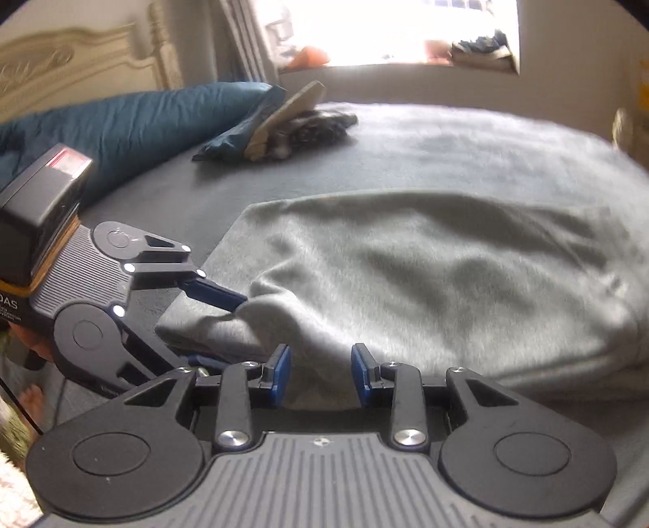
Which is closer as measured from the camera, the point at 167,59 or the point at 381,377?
the point at 381,377

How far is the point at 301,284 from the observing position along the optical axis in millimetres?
271

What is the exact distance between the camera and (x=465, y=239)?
10.63 inches

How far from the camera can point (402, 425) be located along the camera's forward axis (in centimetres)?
6.1

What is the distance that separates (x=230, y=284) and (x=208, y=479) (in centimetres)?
25.6

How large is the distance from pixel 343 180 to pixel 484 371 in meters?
0.355

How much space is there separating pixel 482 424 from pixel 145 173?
36.35 inches

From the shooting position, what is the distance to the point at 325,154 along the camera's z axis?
21.58 inches

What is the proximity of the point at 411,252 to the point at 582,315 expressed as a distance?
16.2 centimetres

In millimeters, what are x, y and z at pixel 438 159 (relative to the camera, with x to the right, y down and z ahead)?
(202, -207, 472)

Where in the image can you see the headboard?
(61,69)

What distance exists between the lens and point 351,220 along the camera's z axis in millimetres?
312

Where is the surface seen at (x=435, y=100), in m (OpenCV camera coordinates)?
(0.588, -0.924, 1.305)

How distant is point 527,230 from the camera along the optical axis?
10.06 inches

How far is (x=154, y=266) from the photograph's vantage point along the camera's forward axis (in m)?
0.191

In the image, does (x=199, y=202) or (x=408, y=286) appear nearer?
(x=408, y=286)

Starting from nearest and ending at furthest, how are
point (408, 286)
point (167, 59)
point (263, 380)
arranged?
point (263, 380)
point (408, 286)
point (167, 59)

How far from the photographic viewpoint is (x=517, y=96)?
1.071m
